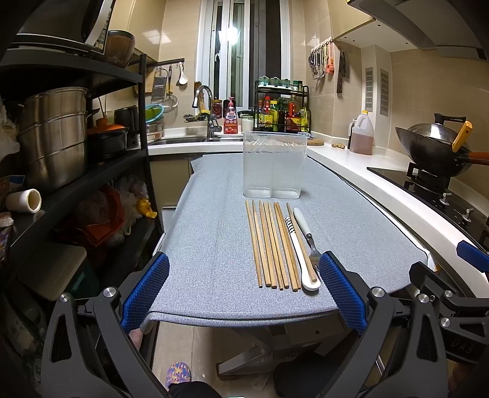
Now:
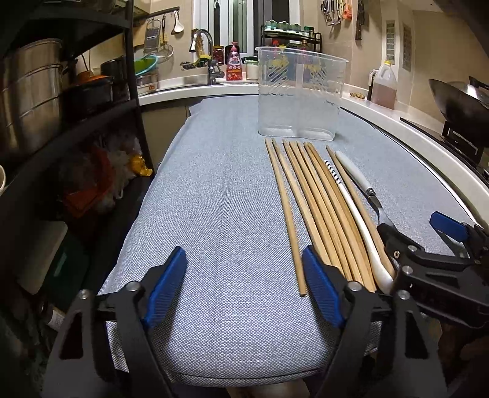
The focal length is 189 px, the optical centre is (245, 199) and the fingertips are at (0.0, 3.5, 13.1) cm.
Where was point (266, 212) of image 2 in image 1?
[240, 248]
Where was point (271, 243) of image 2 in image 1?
[242, 264]
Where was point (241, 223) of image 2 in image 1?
[226, 253]
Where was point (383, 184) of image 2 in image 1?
[325, 229]
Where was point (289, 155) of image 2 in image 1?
[261, 213]
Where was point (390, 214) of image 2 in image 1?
[321, 249]
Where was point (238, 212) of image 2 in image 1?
[224, 248]
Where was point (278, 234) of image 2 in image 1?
[248, 260]
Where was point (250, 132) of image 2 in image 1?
[237, 194]
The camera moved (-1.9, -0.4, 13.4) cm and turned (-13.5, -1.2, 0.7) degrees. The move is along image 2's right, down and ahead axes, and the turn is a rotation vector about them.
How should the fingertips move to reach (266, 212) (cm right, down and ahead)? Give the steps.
Match in image 1: (240, 248)
Lens distortion: too large to triangulate
Estimated depth ≈ 15.7 cm
Right of the camera = (x - centre x) * depth / focal length = (266 - 245) * 15.7 / 189 = 1.7 cm
Down from the camera = (y - centre y) * depth / focal length = (212 - 199) * 15.7 / 189 = 1.1 cm
From the fingertips = (right, down, depth) - fingertips = (1.7, 1.1, 15.7) - (0.0, 3.5, 13.1) = (1.7, -2.4, 2.6) cm
Between the fingers? no
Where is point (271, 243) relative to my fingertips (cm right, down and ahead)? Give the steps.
Match in image 1: (242, 264)
Lens distortion: too large to triangulate
Estimated depth ≈ 13.2 cm
Right of the camera = (x - centre x) * depth / focal length = (271 - 245) * 13.2 / 189 = 1.8 cm
Down from the camera = (y - centre y) * depth / focal length = (243 - 199) * 13.2 / 189 = 3.1 cm
From the fingertips = (right, down, depth) - fingertips = (1.8, 3.1, 13.2) - (0.0, 3.5, 13.1) = (1.8, -0.4, 0.1) cm
Between the fingers? yes
